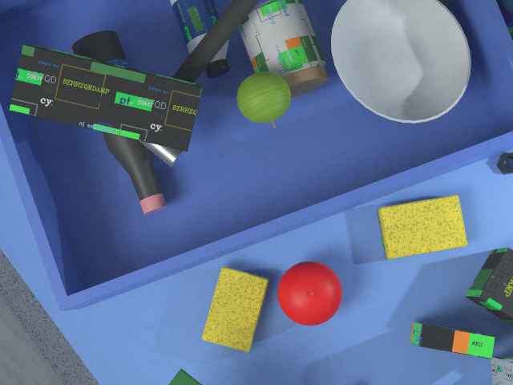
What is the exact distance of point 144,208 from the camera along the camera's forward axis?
1.103 metres

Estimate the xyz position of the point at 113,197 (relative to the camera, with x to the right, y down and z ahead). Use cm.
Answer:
(-18.4, 0.7, 114.5)

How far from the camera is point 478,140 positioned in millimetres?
1152

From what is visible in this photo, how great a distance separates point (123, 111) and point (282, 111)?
186mm

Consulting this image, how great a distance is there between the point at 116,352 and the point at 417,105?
0.485 meters

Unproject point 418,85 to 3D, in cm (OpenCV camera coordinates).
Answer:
(20.0, -13.2, 110.5)

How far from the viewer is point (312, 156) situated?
115.1 cm

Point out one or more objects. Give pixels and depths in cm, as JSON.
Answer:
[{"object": "box", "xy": [452, 340], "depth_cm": 105.2}]

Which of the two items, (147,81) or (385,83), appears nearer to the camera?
(147,81)

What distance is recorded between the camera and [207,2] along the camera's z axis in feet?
3.689

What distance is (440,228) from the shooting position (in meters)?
1.116

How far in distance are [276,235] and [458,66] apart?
0.307 meters

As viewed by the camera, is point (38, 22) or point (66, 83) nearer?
point (66, 83)

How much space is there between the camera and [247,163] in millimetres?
1150

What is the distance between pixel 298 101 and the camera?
1.158 meters

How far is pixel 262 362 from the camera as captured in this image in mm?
1125

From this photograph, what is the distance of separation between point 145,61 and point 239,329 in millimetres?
367

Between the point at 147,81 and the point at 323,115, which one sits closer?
the point at 147,81
